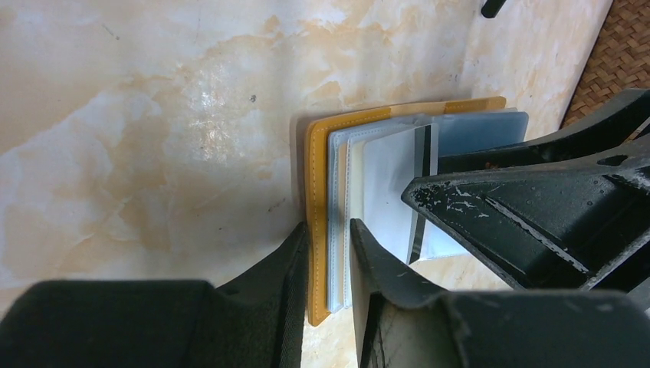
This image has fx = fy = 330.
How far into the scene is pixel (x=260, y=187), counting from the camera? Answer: 0.131 m from the camera.
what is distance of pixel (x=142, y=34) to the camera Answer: The depth is 0.090 m.
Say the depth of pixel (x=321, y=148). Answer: 0.138 m.
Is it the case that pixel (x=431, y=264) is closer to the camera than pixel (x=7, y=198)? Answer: no
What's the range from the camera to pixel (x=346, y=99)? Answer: About 0.149 m.
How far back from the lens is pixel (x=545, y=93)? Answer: I'd say 0.331 m.
